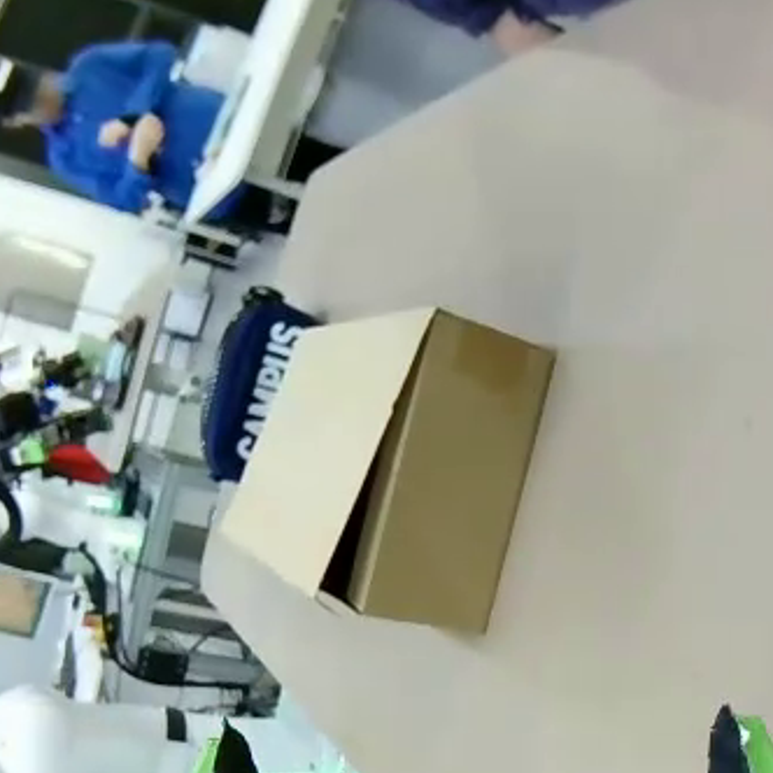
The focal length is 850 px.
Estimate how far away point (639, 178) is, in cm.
48.5
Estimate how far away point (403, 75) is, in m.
3.799
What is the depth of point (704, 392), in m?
0.402
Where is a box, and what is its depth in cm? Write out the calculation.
Position in the image: (378, 497)
Edges: (346, 607), (421, 309)
Size in pixels = √((421 − 346)² + (607 − 309)²) = 307 px
Real size ≈ 18.2 cm
Depth = focal length × real size / size in pixels = 850 × 18.2 / 307 = 50.4 cm
